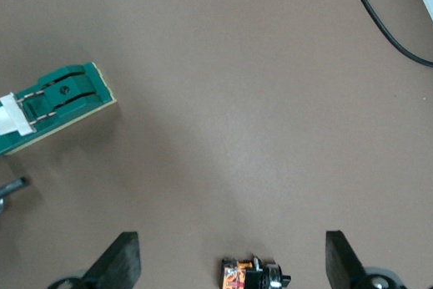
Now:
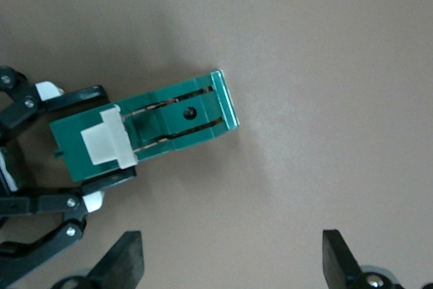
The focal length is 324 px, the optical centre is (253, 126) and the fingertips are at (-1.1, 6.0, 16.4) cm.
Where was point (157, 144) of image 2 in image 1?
[47, 116]
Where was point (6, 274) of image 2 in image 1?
out of view
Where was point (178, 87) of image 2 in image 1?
[53, 73]
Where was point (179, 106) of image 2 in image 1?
[56, 86]
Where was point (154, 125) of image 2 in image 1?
[45, 105]
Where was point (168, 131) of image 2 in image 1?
[52, 105]
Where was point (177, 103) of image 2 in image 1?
[54, 84]
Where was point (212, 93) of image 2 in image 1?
[83, 75]
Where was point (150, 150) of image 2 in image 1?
[45, 122]
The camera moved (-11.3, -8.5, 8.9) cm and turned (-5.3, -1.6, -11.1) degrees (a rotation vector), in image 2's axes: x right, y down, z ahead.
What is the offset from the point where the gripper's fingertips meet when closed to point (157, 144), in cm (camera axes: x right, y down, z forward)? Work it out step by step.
Same point in image 1: (47, 116)
Lens distortion: small
With the camera's turn undone = (47, 116) rotated by (5.3, 1.6, 11.1) degrees = (66, 48)
Shift in y = 48 − 144 = -96 px
Pixels from centre = 48 − 126 = -78 px
Depth = (focal length × move down − pixels from centre × move ahead) ÷ shift = (324 × (-8.5) − (-78) × 8.9) ÷ (-96) = (-2754 − (-694.2)) ÷ (-96) = -2059.8 ÷ (-96) = 21.5 cm
Right of the camera = (x − centre x) × depth ÷ focal length = (157 − 253) × 21.5 ÷ 324 = -6.4 cm
Down from the camera = (y − centre y) × depth ÷ focal length = (144 − 126) × 21.5 ÷ 324 = 1.2 cm
Offset = (right, down, depth) − fingertips = (-6.4, 1.2, 21.5) − (-1.1, 6.0, 16.4) = (-5.3, -4.8, 5.1) cm
Would the fingertips close on that exact spot? no
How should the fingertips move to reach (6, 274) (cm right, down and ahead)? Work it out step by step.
Same point in image 1: out of view, so can't triangulate
Depth ≈ 19.9 cm
Right of the camera ≈ -15.3 cm
Down from the camera ≈ 9.2 cm
Offset = (right, down, depth) − fingertips = (-15.3, 9.2, 19.9) − (-1.1, 6.0, 16.4) = (-14.2, 3.2, 3.5) cm
Would the fingertips close on that exact spot? no
